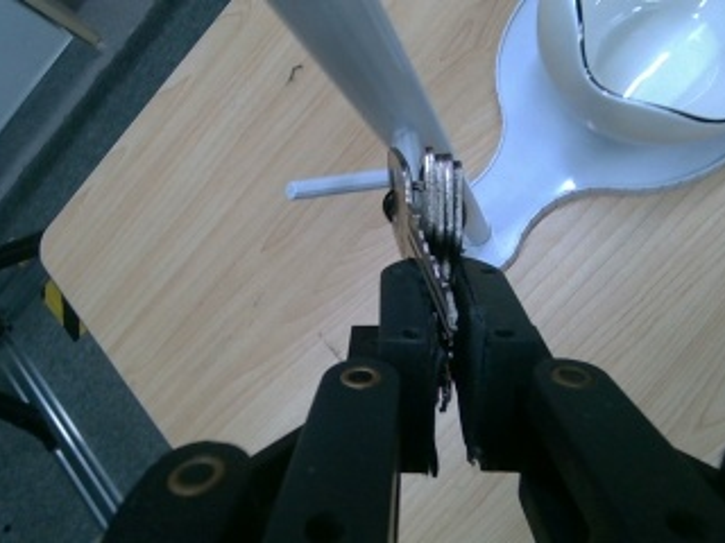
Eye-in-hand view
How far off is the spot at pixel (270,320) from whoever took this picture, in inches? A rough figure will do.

15in

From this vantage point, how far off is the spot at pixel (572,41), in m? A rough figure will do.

0.22m

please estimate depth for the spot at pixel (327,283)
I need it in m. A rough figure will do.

0.36m

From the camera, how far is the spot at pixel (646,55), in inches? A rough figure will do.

11in

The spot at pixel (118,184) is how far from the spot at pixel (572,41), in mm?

380mm

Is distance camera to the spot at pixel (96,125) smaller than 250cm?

Yes

